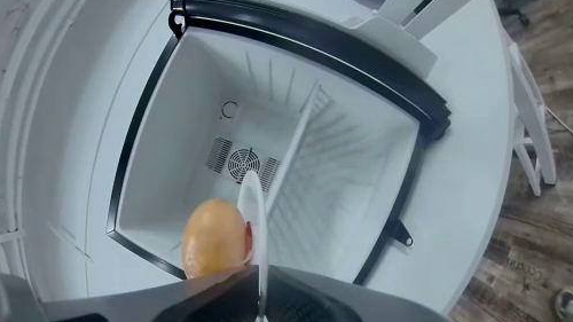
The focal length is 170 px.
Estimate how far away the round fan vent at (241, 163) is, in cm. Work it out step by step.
True size: about 8.3 cm
Opposite edges: (229, 172), (256, 154)
Apparent size = sqrt((256 - 229)^2 + (172 - 154)^2) = 32 px
Distance = focal length * true size / apparent size = 170 * 8.3 / 32 = 44.1 cm
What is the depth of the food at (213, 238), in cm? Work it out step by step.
True size: about 6.0 cm
Opposite edges: (182, 238), (251, 238)
Apparent size = 251 - 182 = 69 px
Distance = focal length * true size / apparent size = 170 * 6.0 / 69 = 14.8 cm
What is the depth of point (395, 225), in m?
0.24
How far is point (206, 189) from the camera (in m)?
0.45
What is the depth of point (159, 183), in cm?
33.8
